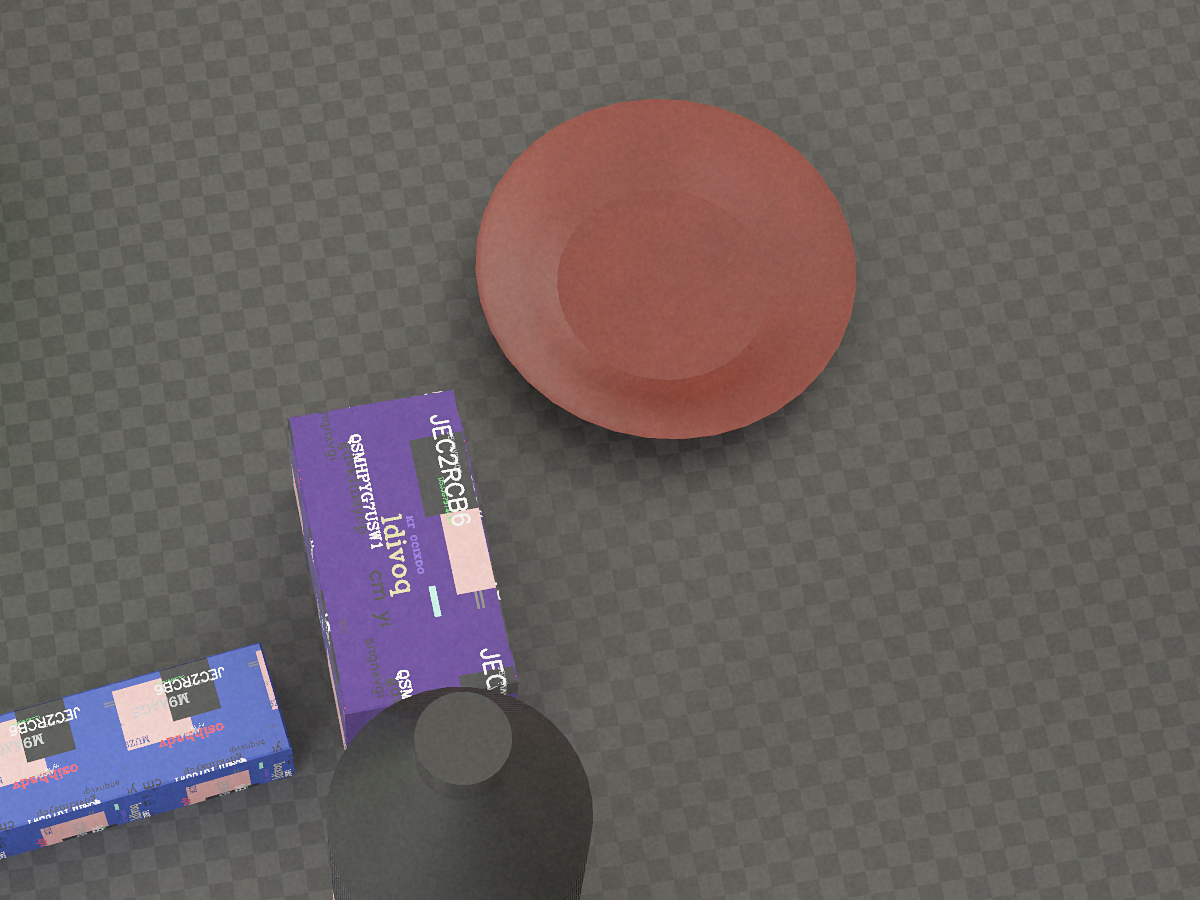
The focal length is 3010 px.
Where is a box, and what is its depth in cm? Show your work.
Pixel: (398, 554)
Edges: (313, 584), (489, 550)
Apparent size = sqrt((489 - 313)**2 + (584 - 550)**2) = 179 px
Physical size ~ 7.1 cm
Distance from the camera = focal length * physical size / apparent size = 3010 * 7.1 / 179 = 119.4 cm
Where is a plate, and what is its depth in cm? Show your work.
Pixel: (665, 269)
Edges: (476, 269), (855, 269)
Apparent size = 855 - 476 = 379 px
Physical size ~ 16.6 cm
Distance from the camera = focal length * physical size / apparent size = 3010 * 16.6 / 379 = 131.8 cm
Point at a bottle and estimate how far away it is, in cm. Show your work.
Pixel: (459, 803)
Edges: (329, 793), (590, 793)
Apparent size = 590 - 329 = 261 px
Physical size ~ 8.6 cm
Distance from the camera = focal length * physical size / apparent size = 3010 * 8.6 / 261 = 99.2 cm
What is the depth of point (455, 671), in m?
1.182
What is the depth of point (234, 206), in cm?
134.0
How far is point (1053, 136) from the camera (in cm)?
137.7
